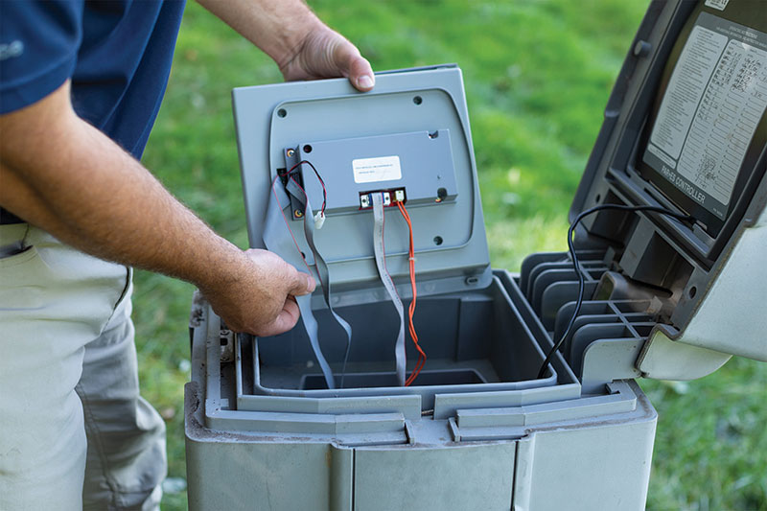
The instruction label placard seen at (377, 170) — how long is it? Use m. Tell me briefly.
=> Somewhere around 0.05 m.
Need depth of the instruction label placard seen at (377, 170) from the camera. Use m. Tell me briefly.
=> Approximately 1.28 m.
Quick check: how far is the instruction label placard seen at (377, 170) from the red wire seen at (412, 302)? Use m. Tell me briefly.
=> ~0.15 m
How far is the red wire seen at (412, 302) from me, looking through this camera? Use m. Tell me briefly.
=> Roughly 1.29 m from the viewpoint.
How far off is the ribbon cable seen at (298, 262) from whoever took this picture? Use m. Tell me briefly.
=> Its depth is about 1.27 m.
